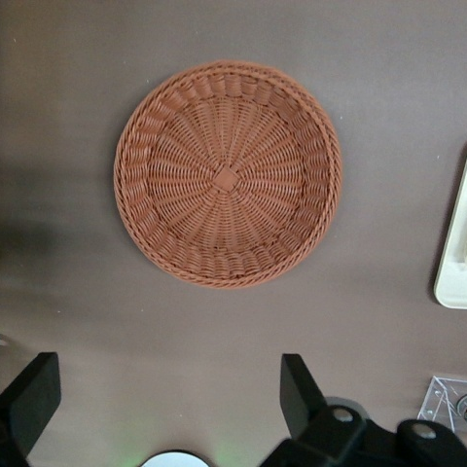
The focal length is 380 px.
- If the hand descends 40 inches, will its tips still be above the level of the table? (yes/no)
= No
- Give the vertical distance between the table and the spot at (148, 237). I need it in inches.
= 1.7
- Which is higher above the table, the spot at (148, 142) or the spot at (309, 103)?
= spot at (309, 103)
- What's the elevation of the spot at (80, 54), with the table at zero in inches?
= 0.0
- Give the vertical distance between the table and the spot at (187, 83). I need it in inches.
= 1.5
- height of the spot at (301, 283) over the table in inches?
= 0.0
